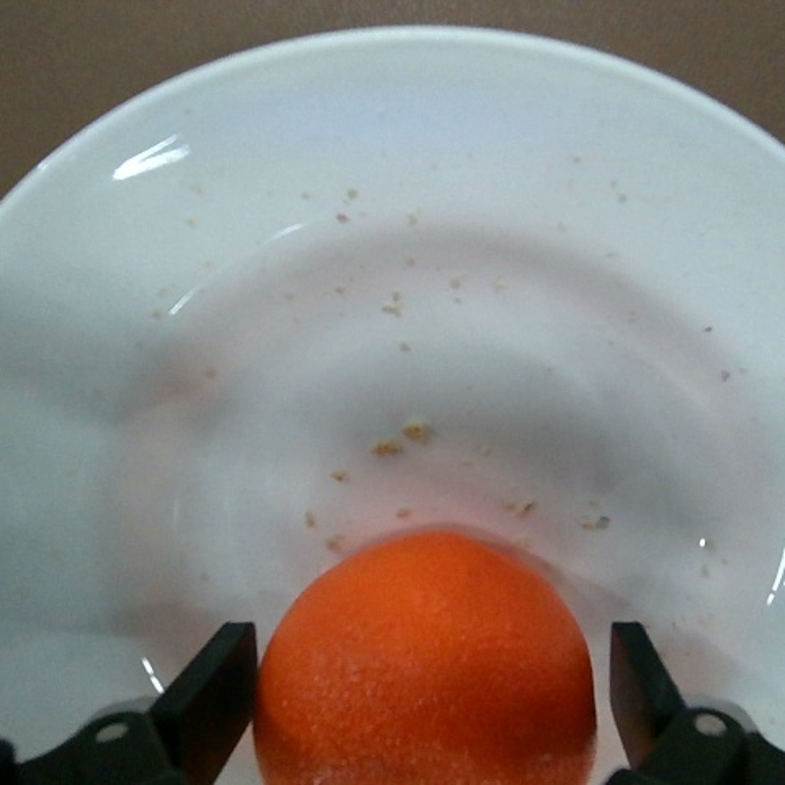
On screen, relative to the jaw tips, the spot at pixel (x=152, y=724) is lower.
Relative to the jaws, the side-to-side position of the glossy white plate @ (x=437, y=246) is 0.1 inches right.
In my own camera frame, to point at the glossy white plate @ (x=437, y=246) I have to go up.
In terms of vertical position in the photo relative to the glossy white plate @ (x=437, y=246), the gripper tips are further down.
